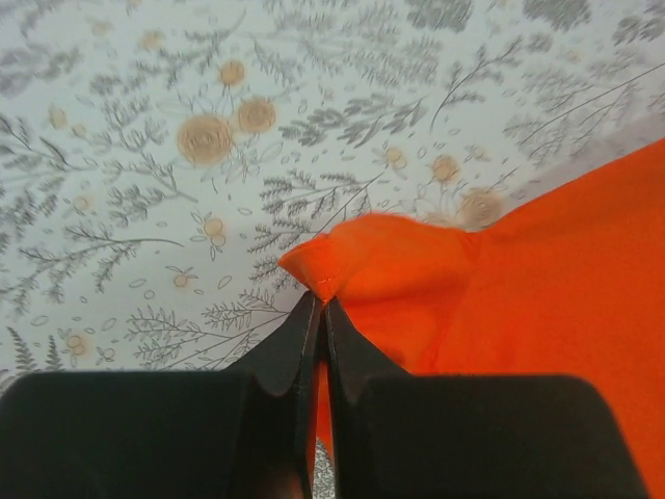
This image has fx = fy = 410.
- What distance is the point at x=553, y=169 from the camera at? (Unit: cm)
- Roughly 30.0 cm from the viewpoint.
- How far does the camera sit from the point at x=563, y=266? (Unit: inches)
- It's roughly 9.9 in from the lens.
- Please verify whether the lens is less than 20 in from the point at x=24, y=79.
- yes
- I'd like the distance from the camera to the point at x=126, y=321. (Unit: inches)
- Maybe 10.5 in.
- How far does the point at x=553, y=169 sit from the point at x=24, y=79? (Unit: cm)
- Around 39.5 cm.
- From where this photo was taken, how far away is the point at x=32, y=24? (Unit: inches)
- The depth is 11.9 in.
